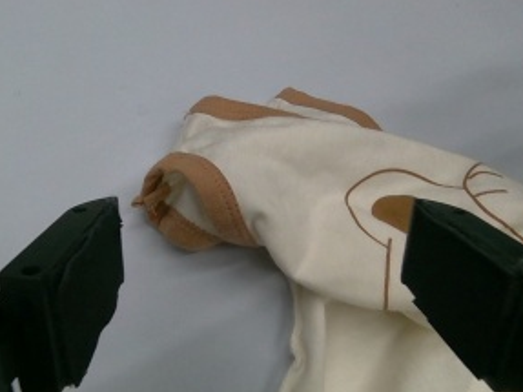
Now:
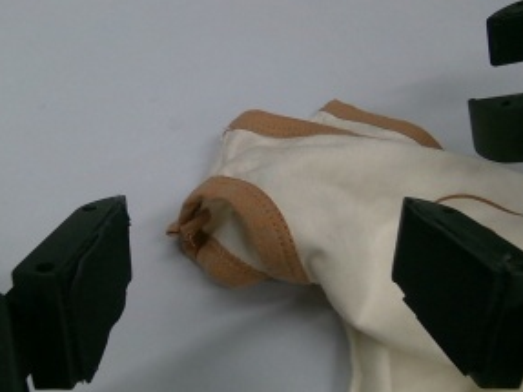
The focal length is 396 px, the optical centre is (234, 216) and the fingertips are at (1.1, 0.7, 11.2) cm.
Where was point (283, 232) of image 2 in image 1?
[229, 198]
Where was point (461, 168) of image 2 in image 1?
[394, 146]
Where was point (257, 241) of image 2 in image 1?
[208, 207]
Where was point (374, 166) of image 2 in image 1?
[314, 143]
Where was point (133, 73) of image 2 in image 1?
[103, 64]
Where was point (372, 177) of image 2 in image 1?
[313, 153]
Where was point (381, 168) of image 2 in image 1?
[321, 145]
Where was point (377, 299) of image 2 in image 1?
[315, 257]
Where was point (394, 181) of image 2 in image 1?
[333, 156]
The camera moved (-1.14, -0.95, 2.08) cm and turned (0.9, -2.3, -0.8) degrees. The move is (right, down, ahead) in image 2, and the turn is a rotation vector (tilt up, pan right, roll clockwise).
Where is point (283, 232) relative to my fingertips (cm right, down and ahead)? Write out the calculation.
Match in image 1: (229, 198)
Lens distortion: small
With the camera's turn undone = (229, 198) rotated by (-0.9, 2.3, 0.8) degrees = (245, 204)
Disparity in x = 245 - 283 = -38 px
Pixels from centre = 245 - 234 = 11 px
Depth = (focal length * move right - pixels from centre * move ahead) / disparity = (396 * (-1.14) - 11 * 2.08) / (-38) = (-451.44 - 22.88) / (-38) = -474.32 / (-38) = 12.5 cm
Right of the camera = (x - centre x) * depth / focal length = (283 - 234) * 12.5 / 396 = 1.5 cm
Down from the camera = (y - centre y) * depth / focal length = (232 - 216) * 12.5 / 396 = 0.5 cm
Offset = (right, down, depth) - fingertips = (1.5, 0.5, 12.5) - (1.1, 0.7, 11.2) = (0.4, -0.2, 1.3) cm
Between the fingers? maybe
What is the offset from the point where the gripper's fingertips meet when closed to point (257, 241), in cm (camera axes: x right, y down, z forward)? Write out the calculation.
Match in image 1: (208, 207)
Lens distortion: small
With the camera's turn undone = (208, 207) rotated by (-0.9, 2.3, 0.8) degrees = (224, 213)
Disparity in x = 224 - 257 = -33 px
Pixels from centre = 224 - 234 = -10 px
Depth = (focal length * move right - pixels from centre * move ahead) / disparity = (396 * (-1.14) - (-10) * 2.08) / (-33) = (-451.44 - (-20.8)) / (-33) = -430.64 / (-33) = 13.0 cm
Right of the camera = (x - centre x) * depth / focal length = (257 - 234) * 13.0 / 396 = 0.8 cm
Down from the camera = (y - centre y) * depth / focal length = (241 - 216) * 13.0 / 396 = 0.8 cm
Offset = (right, down, depth) - fingertips = (0.8, 0.8, 13.0) - (1.1, 0.7, 11.2) = (-0.3, 0.1, 1.8) cm
Between the fingers? no
